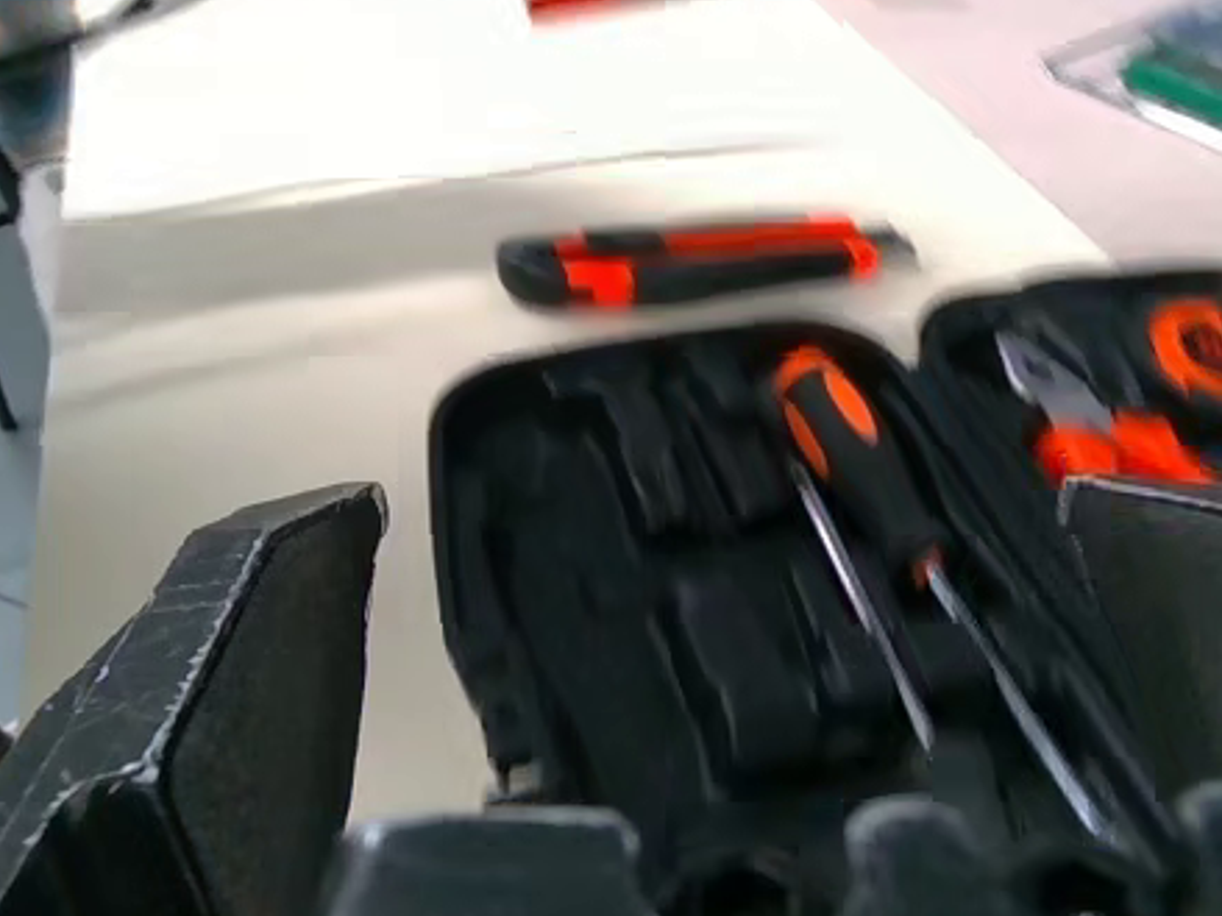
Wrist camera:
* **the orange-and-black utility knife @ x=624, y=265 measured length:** 157 millimeters
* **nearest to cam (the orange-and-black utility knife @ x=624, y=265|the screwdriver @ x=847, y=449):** The screwdriver
